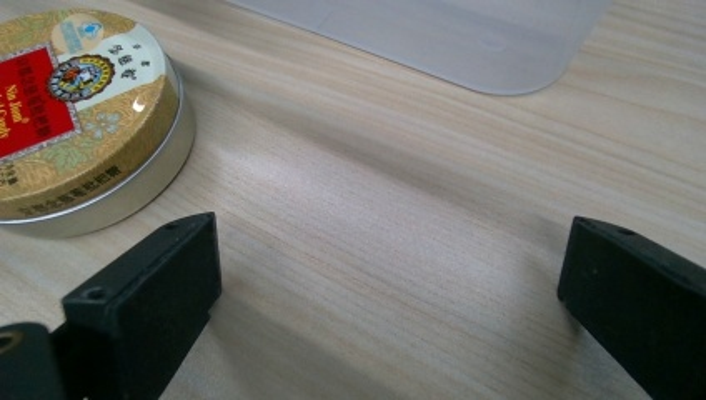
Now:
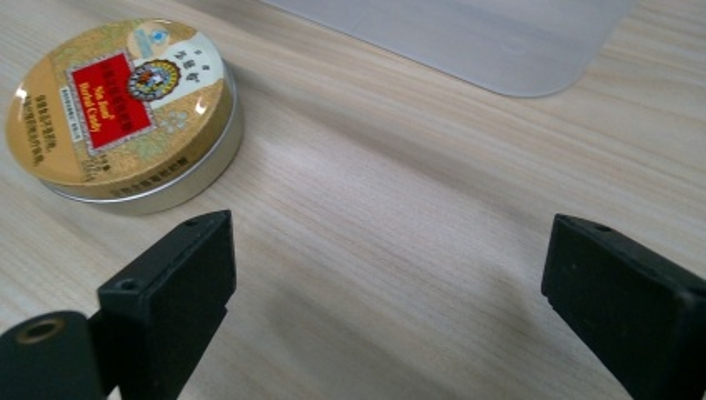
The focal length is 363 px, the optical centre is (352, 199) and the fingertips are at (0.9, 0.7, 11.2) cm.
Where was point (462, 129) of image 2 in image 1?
[440, 130]
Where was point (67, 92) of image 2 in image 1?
out of view
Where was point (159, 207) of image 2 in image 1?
[88, 227]
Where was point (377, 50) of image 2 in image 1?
[346, 49]
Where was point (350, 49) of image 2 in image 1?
[316, 47]
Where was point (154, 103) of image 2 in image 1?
[80, 103]
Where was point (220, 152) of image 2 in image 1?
[164, 161]
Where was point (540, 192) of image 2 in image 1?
[529, 196]
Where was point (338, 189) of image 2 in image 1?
[303, 200]
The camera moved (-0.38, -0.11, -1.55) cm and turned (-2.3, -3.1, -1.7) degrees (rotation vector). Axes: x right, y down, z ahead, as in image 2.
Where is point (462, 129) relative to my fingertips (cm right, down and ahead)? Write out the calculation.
Same point in image 1: (440, 130)
Lens distortion: small
Corrected for the turn = (440, 130) rotated by (2.3, 3.1, 1.7) degrees = (464, 117)
Shift in y = 117 - 129 = -12 px
Pixels from centre = 117 - 199 = -82 px
Depth = (focal length * move down - pixels from centre * move ahead) / shift = (363 * (-0.11) - (-82) * (-1.55)) / (-12) = (-39.93 - 127.1) / (-12) = -167.03 / (-12) = 13.9 cm
Right of the camera = (x - centre x) * depth / focal length = (462 - 352) * 13.9 / 363 = 4.2 cm
Down from the camera = (y - centre y) * depth / focal length = (129 - 199) * 13.9 / 363 = -2.7 cm
Offset = (right, down, depth) - fingertips = (4.2, -2.7, 13.9) - (0.9, 0.7, 11.2) = (3.3, -3.4, 2.7) cm
Between the fingers? no
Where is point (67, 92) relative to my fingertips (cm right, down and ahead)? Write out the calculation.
Same point in image 1: out of view, so can't triangulate
Estimated depth ≈ 11.8 cm
Right of the camera = (x - centre x) * depth / focal length = (67 - 352) * 11.8 / 363 = -9.3 cm
Down from the camera = (y - centre y) * depth / focal length = (92 - 199) * 11.8 / 363 = -3.5 cm
Offset = (right, down, depth) - fingertips = (-9.3, -3.5, 11.8) - (0.9, 0.7, 11.2) = (-10.2, -4.2, 0.6) cm
Between the fingers? no
